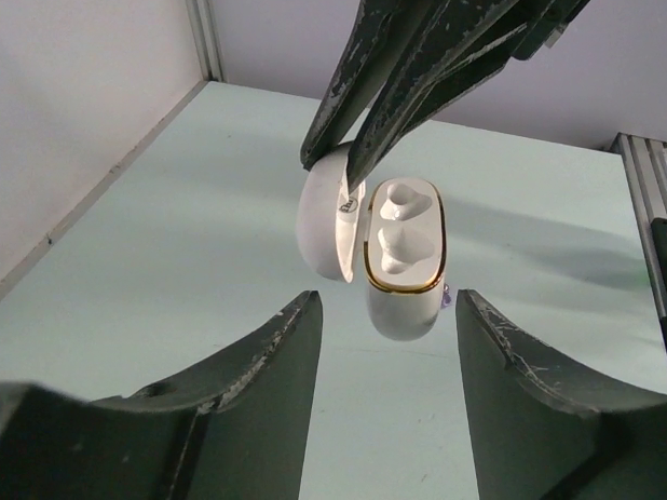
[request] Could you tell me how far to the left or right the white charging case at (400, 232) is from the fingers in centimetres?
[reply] Right: 0.4 cm
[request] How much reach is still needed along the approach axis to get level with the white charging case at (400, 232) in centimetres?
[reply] 0.9 cm
